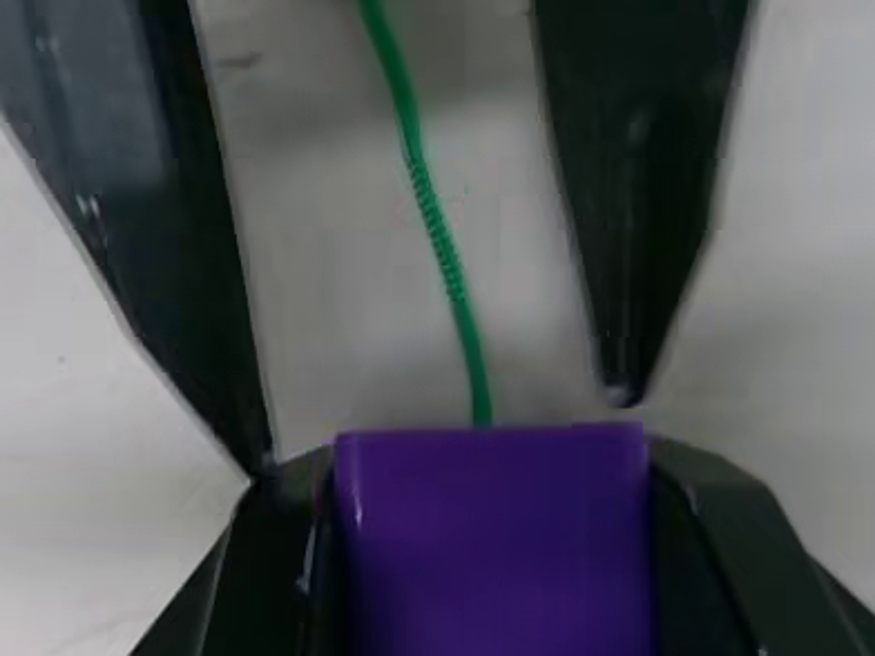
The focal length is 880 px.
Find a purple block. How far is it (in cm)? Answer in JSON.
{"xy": [498, 543], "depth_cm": 7.6}
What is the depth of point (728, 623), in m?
0.063
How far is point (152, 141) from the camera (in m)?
0.068
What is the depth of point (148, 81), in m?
0.067
